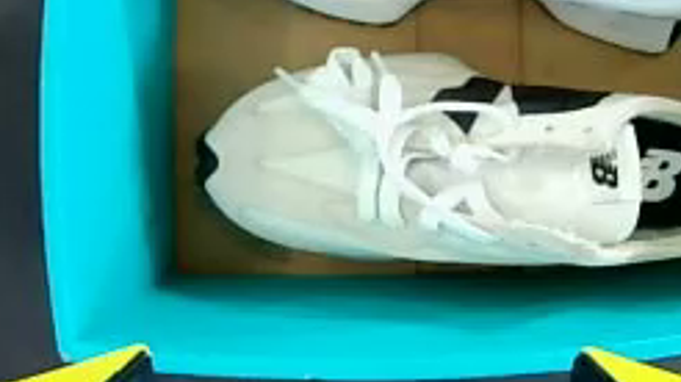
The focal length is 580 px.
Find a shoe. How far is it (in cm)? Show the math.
Pixel: (361, 156)
Edge pixels: (486, 263), (501, 84)
Apparent span = sqrt((501 - 486)^2 + (263 - 84)^2) = 180 px
Real span: about 8.3 cm
Distance = focal length * real span / apparent span = 580 * 8.3 / 180 = 26.7 cm
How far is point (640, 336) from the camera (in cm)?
20.7
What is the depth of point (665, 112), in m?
0.250
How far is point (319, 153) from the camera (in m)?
0.257
